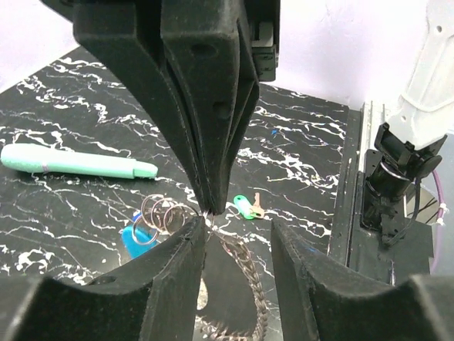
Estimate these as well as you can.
The teal pen — how far ahead of the fingertips along the approach axis?

246 millimeters

Sideways distance, fingertips to the teal pen?

318 millimeters left

